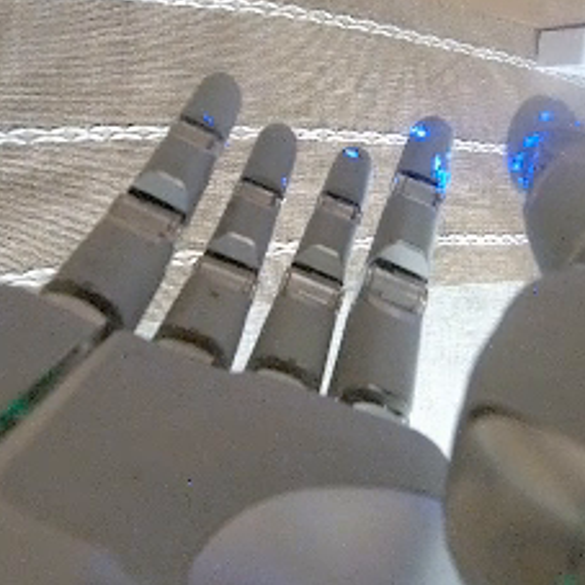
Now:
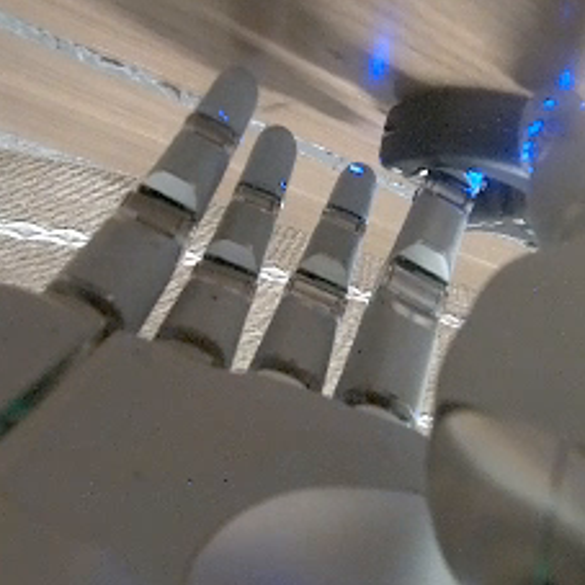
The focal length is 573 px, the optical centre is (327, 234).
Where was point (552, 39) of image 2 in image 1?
out of view
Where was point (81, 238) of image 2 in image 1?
out of view
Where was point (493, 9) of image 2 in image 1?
out of view
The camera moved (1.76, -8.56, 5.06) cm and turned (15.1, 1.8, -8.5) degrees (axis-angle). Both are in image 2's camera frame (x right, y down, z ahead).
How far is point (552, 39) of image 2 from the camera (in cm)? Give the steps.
In image 1: out of view, so can't triangulate
Depth by eye: about 12.1 cm
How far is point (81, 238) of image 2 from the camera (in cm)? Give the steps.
In image 1: out of view, so can't triangulate
Depth by eye: about 44.2 cm
